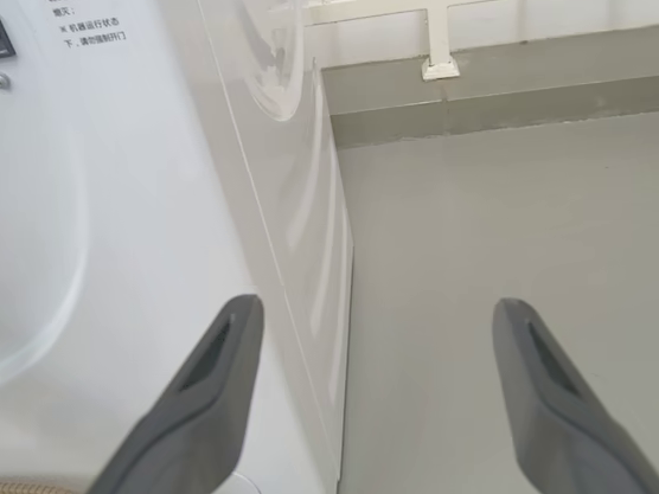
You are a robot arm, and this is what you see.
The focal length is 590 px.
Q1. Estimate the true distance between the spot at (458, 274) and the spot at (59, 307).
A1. 51.8 centimeters.

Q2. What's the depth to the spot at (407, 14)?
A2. 106.9 centimeters.

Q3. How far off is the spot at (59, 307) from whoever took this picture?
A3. 37.5 centimeters.

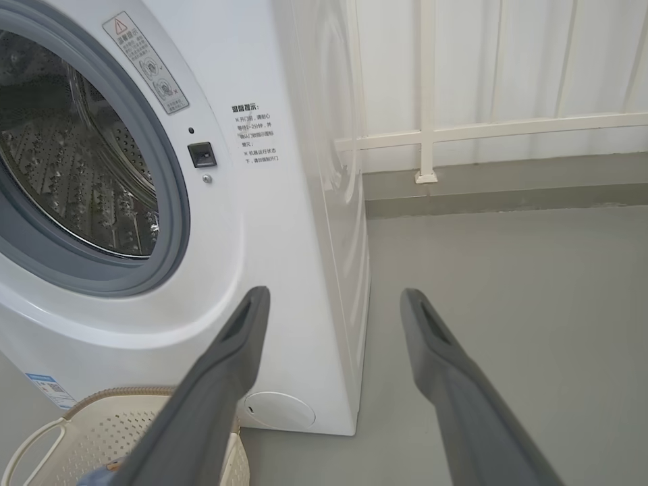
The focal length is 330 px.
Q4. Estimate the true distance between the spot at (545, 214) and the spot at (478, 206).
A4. 18.5 centimeters.

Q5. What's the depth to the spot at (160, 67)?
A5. 26.1 centimeters.

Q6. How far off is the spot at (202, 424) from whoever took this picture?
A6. 6.3 centimeters.

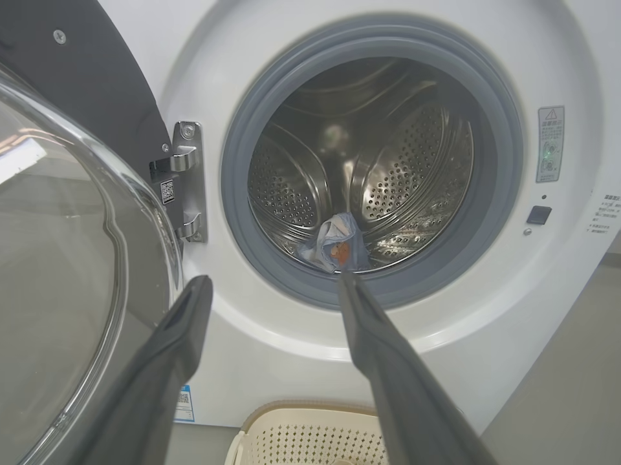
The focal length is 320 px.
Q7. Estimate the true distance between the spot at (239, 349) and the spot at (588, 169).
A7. 46.4 centimeters.

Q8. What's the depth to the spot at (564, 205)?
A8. 37.6 centimeters.

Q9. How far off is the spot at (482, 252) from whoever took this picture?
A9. 40.6 centimeters.

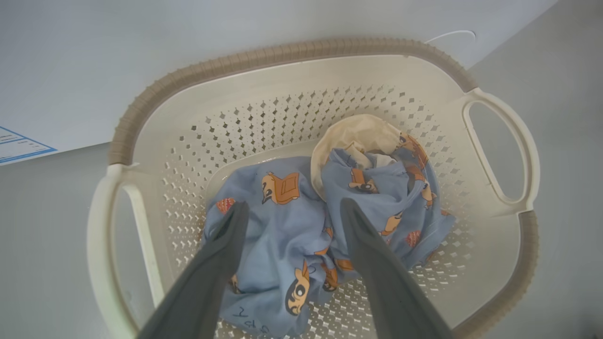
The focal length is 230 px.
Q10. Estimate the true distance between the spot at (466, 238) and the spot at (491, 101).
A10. 12.4 centimeters.

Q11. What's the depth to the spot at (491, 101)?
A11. 18.4 centimeters.

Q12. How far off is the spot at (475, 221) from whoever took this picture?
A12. 21.0 centimeters.

